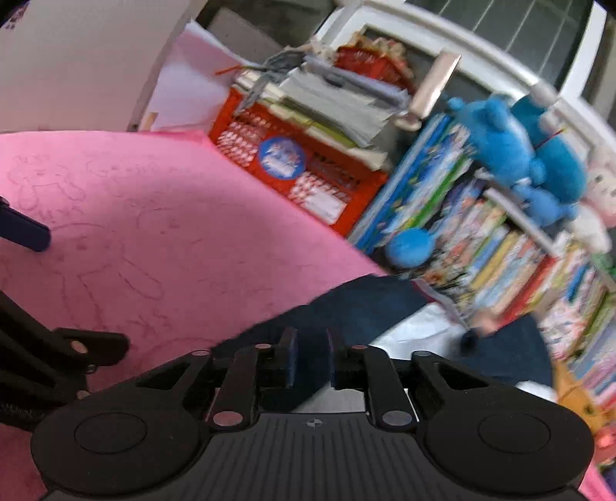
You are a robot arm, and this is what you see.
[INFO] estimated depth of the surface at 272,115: 47.4 centimetres
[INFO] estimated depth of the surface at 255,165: 51.5 centimetres
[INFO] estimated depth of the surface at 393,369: 7.9 centimetres
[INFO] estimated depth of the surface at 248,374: 7.4 centimetres
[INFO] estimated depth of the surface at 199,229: 26.2 centimetres
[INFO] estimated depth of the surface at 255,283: 24.3 centimetres
